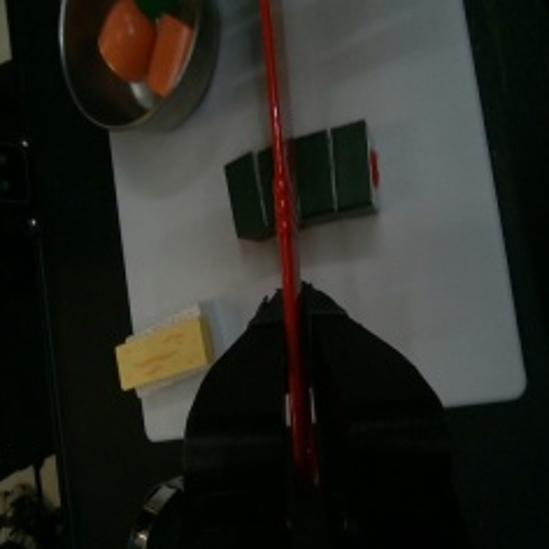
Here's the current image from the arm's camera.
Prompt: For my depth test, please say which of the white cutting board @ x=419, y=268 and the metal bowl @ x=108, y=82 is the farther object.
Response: metal bowl

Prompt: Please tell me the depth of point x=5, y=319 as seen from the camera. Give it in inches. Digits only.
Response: 14.3

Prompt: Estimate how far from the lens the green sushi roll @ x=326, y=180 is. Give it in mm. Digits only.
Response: 211

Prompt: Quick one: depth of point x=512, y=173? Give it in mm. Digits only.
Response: 212

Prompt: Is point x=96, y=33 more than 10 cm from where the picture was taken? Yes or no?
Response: yes

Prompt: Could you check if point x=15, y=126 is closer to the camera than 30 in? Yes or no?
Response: yes

